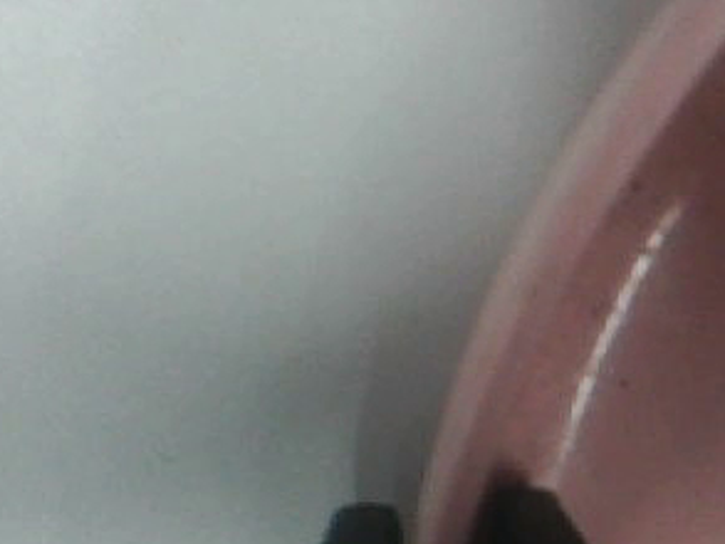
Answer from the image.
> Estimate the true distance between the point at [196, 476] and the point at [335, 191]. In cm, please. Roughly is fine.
3 cm.
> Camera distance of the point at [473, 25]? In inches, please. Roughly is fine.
4 in.
